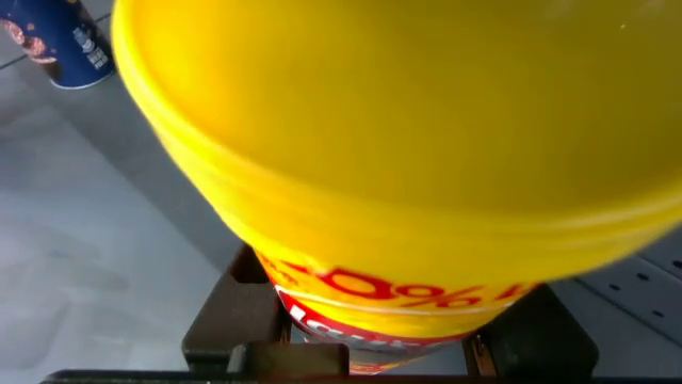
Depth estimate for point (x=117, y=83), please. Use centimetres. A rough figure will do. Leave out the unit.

35

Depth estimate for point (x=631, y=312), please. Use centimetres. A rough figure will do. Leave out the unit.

23

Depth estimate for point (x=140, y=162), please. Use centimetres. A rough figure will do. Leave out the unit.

30

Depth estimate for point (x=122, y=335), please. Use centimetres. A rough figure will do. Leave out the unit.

22

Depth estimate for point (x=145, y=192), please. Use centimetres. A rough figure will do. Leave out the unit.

28

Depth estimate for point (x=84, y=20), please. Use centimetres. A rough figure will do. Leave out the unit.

31

